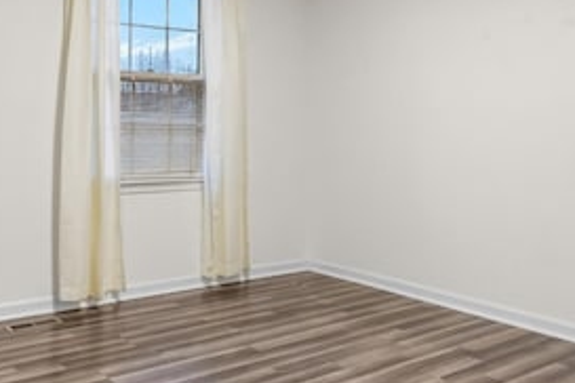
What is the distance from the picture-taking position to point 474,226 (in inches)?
166

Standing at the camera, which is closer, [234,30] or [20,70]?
[20,70]

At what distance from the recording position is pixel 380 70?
4.70 meters

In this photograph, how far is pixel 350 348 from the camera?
3499mm

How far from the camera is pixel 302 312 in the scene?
4.14 metres

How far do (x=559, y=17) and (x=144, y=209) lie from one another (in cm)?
278

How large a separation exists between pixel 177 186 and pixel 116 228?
2.01 feet

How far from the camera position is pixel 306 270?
5.33m

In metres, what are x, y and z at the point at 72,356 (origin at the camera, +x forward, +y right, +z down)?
(3.21, -1.07, 0.81)

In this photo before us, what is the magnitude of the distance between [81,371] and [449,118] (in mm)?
2707

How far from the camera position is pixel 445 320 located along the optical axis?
13.3 feet

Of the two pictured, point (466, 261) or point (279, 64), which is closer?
point (466, 261)

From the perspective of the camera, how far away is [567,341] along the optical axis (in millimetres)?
3749

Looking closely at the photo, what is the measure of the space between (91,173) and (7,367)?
4.30 ft

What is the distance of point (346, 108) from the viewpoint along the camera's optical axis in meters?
4.96

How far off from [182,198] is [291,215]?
3.45 feet

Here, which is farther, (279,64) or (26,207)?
(279,64)

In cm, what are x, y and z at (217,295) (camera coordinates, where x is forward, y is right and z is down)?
(448, -49, 69)

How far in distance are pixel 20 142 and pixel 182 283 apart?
1.52 metres

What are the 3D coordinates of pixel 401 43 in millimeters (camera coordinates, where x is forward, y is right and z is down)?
(4548, 782, -1047)

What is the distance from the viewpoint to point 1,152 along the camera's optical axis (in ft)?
11.9
